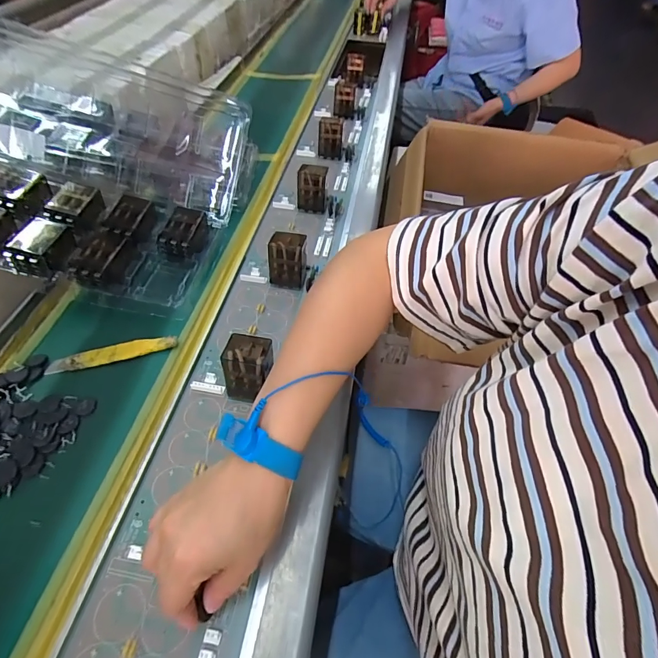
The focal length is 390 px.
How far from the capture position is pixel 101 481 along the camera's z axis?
0.34 m

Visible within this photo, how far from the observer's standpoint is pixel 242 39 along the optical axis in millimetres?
1148

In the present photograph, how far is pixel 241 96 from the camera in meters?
0.89

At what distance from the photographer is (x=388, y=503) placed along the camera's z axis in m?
0.50

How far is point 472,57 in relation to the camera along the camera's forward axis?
3.801 feet

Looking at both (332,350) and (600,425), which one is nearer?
(600,425)

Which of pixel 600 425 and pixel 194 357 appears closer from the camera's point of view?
pixel 600 425

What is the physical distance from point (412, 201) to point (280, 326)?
52.5cm

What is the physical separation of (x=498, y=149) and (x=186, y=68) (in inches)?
28.08

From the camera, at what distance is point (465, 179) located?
0.81 meters

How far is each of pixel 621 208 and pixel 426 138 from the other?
25.00 inches

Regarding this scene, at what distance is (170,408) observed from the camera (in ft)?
1.30

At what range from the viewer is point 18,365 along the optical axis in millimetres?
412

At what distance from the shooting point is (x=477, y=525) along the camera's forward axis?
0.23 metres

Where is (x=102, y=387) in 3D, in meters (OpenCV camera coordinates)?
(-0.232, 0.060, 0.402)

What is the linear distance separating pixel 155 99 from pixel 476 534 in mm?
816

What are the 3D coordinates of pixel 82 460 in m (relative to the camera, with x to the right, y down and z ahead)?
(-0.227, 0.121, 0.360)

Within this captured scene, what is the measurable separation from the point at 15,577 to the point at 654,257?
1.561 feet

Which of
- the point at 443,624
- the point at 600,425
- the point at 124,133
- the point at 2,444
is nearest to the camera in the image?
the point at 600,425

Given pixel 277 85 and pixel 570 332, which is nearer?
pixel 570 332

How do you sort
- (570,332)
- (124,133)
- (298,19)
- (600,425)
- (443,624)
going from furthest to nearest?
(298,19) > (124,133) > (443,624) > (570,332) > (600,425)

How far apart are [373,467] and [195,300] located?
31.2 centimetres

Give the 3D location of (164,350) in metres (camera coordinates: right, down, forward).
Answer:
(-0.177, 0.023, 0.421)
